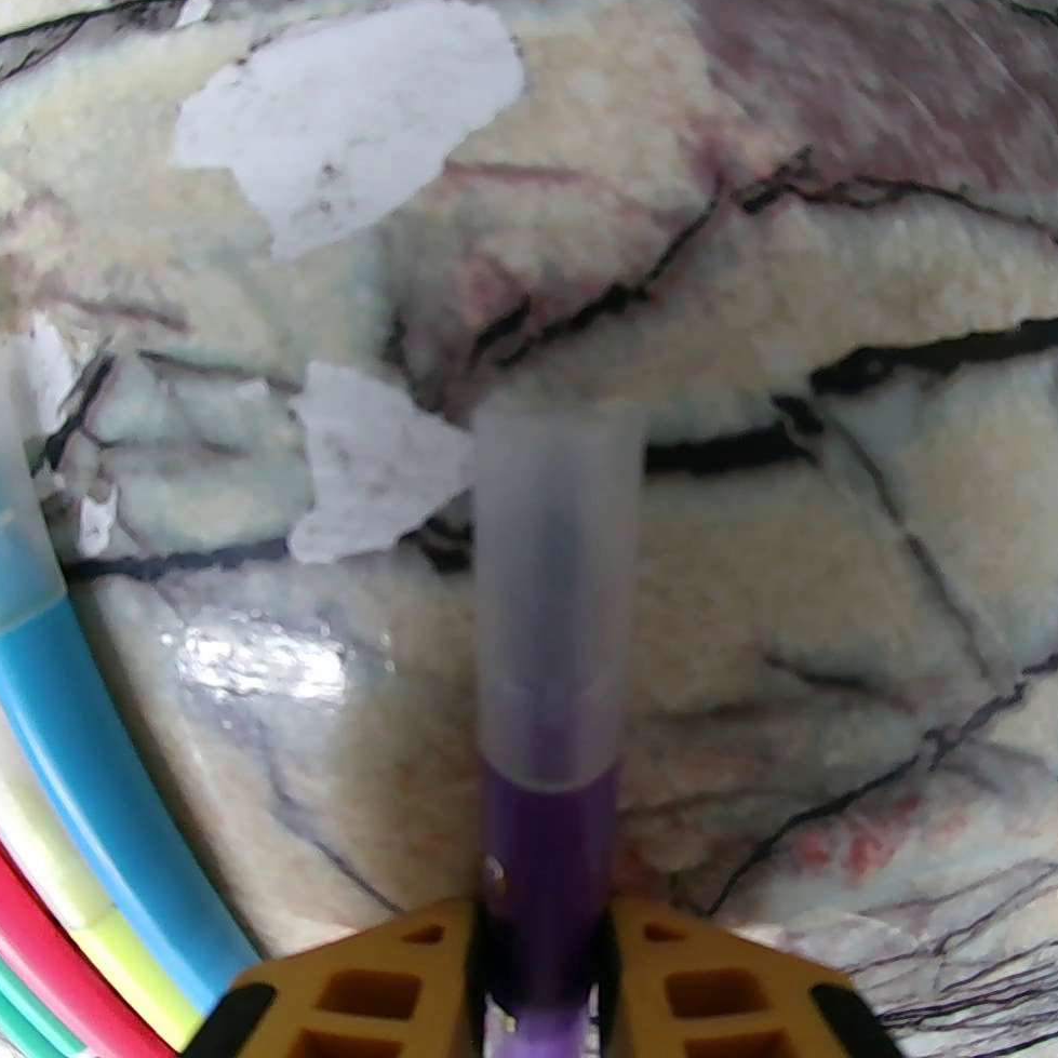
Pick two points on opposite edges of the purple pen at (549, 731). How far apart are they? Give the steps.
Physical span ≈ 1.5 cm
Edge pixels: (479, 731), (621, 733)
Apparent span = √((621 − 479)² + (733 − 731)²) = 142 px
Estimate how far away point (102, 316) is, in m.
0.067
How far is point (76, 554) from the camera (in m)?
0.075
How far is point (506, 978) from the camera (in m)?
0.079
